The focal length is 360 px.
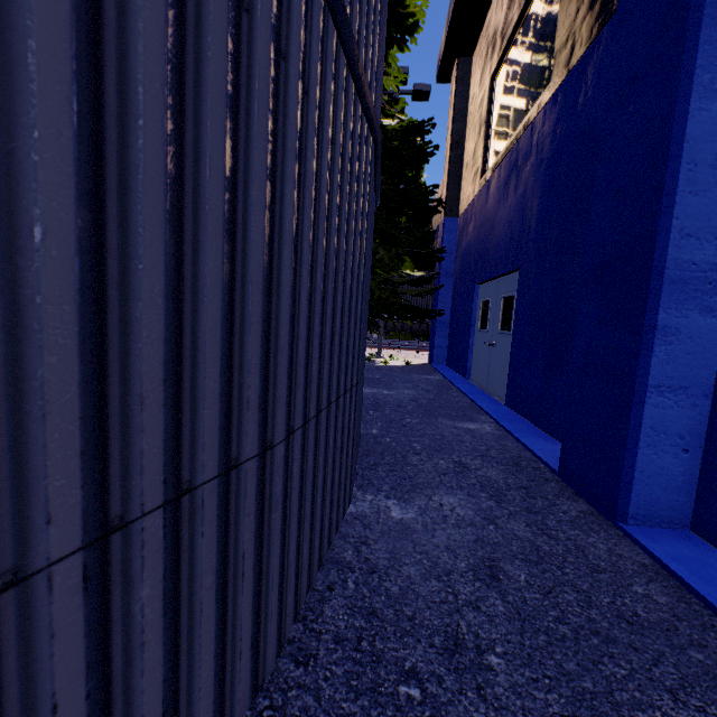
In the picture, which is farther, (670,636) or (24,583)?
(670,636)

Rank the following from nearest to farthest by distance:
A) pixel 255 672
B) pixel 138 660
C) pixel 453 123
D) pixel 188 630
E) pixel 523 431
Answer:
pixel 138 660, pixel 188 630, pixel 255 672, pixel 523 431, pixel 453 123

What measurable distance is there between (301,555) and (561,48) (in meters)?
7.34

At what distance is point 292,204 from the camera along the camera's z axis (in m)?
1.30

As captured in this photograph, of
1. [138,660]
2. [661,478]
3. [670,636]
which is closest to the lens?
[138,660]

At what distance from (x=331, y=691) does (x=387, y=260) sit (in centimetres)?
898

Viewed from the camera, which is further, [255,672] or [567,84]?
[567,84]

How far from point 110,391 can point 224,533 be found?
611 mm

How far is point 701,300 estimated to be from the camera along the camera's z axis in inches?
98.5

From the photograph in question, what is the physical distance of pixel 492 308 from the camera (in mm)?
8109

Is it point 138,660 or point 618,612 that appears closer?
point 138,660

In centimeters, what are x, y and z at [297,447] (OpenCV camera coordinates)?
(-26, 39, 155)

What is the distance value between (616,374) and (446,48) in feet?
42.5

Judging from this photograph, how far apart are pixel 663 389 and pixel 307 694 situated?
2884mm

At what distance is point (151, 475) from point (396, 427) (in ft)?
14.2

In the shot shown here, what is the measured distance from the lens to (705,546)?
249cm

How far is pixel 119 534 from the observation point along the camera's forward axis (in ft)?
2.56

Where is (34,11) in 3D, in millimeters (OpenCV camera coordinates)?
(-507, -542, 560)

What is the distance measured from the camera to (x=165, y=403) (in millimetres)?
857

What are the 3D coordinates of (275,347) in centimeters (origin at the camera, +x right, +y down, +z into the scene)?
(-29, -4, 126)

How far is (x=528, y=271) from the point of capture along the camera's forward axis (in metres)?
5.97

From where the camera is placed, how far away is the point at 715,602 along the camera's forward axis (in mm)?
1958

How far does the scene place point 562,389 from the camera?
4.61 metres
